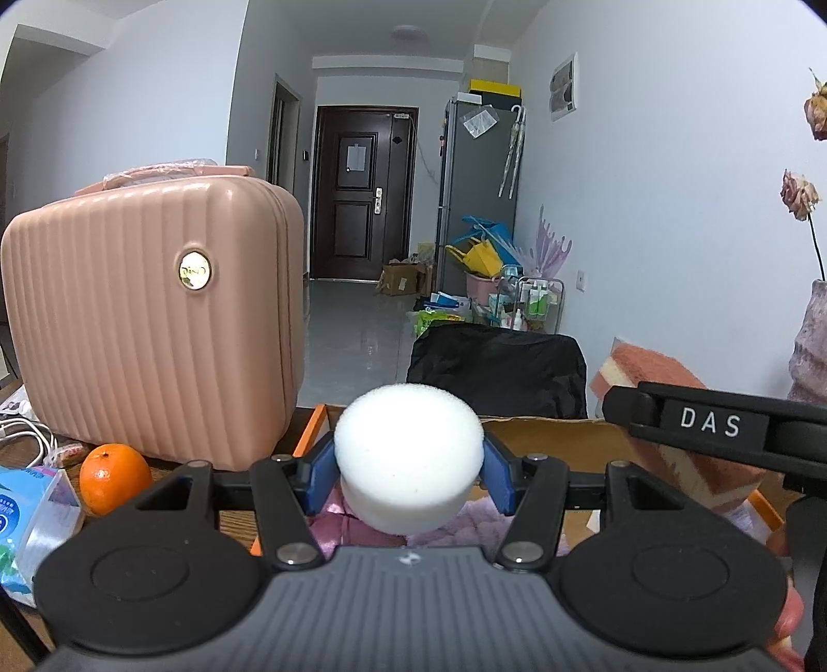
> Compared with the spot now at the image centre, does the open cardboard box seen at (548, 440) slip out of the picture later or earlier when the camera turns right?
later
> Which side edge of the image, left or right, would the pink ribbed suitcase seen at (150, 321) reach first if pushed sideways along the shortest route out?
left
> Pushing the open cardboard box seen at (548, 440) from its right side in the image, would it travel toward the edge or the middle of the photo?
the middle
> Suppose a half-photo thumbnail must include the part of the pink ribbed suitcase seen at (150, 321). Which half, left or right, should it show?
left
